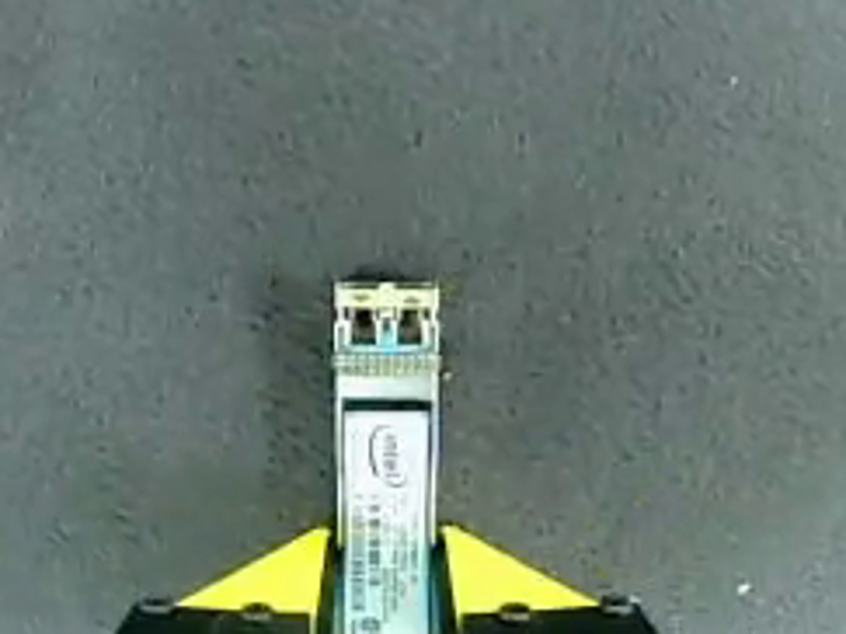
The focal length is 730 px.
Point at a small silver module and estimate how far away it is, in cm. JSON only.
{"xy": [384, 322], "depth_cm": 10.0}
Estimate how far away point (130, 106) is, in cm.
10.1
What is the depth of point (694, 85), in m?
0.104
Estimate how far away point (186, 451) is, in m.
0.099
